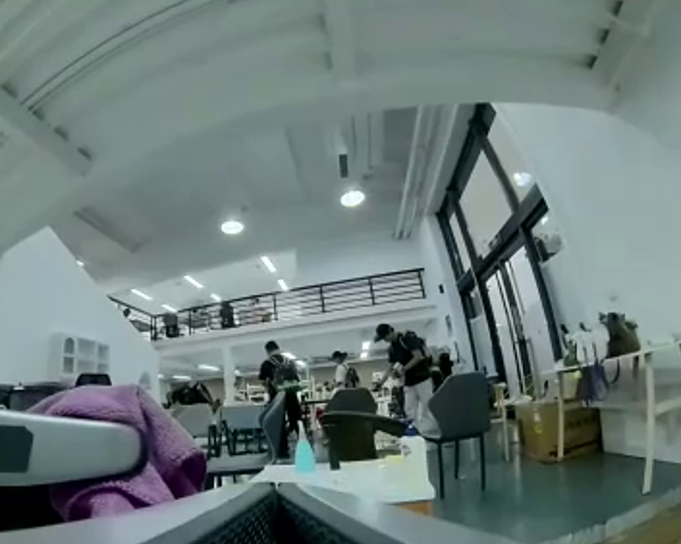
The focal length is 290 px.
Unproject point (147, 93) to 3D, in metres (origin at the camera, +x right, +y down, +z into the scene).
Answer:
(-1.106, -1.180, 1.498)

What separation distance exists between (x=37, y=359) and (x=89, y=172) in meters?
2.67

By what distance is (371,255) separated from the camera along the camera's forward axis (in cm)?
685.3

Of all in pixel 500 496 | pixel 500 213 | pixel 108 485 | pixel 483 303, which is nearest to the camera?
pixel 108 485

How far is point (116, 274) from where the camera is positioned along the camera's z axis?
5360mm

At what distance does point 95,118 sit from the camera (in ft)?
4.80

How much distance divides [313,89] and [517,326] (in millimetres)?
4047

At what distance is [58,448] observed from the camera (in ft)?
0.23

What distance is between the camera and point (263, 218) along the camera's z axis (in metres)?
6.06

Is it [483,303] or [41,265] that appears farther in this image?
[483,303]

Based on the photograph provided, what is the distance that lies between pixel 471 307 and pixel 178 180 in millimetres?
5812

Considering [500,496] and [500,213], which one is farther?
[500,213]

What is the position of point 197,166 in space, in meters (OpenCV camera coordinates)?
(-2.327, -1.888, 4.618)

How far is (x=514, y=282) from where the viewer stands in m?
4.19

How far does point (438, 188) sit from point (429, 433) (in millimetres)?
5112

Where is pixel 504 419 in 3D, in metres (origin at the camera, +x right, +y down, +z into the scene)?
(1.497, 1.200, 2.257)

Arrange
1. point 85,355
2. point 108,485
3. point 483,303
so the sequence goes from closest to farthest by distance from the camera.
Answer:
point 108,485
point 85,355
point 483,303

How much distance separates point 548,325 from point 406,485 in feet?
11.61

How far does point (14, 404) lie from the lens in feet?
4.68

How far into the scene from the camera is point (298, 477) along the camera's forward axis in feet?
2.93

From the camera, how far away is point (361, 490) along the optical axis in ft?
2.33

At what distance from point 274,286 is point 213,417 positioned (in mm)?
4770

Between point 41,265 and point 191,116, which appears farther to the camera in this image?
point 41,265
